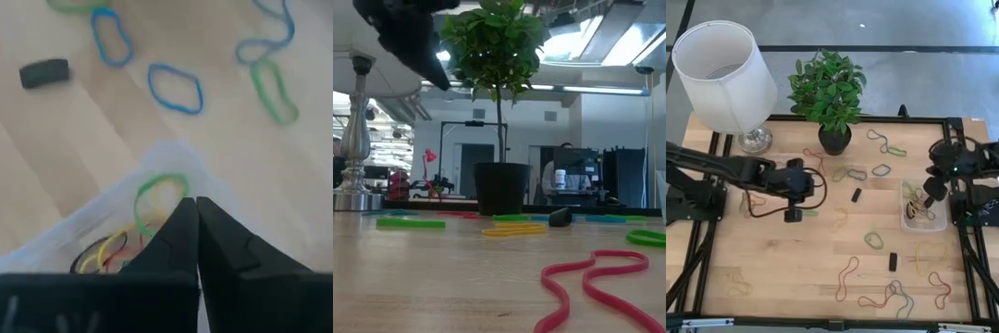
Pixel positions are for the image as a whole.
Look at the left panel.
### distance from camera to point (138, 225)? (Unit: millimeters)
291 mm

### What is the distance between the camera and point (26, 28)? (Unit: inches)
13 in

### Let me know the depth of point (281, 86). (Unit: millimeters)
320 mm

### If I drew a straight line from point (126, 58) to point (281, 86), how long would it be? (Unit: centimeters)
17 cm

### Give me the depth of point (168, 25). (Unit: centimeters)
33 cm

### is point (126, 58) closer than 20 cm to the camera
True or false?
false

